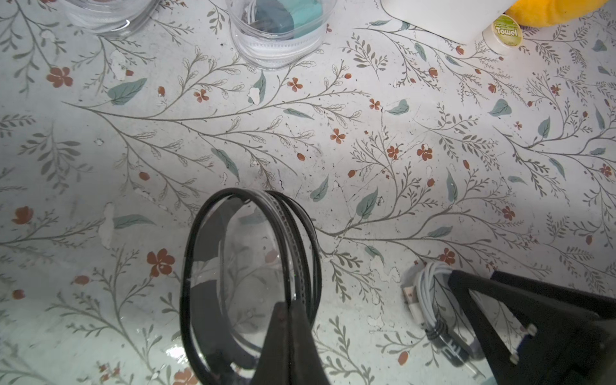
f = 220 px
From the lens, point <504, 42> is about two hundred fifty-four millimetres away.
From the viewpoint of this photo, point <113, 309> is one hundred fifty millimetres away.
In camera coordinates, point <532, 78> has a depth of two hundred sixty-four millimetres.
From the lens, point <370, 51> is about two hundred thirty-two millimetres away.
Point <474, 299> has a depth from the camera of one hundred seventy millimetres.
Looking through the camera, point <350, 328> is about one hundred seventy-three millimetres away.
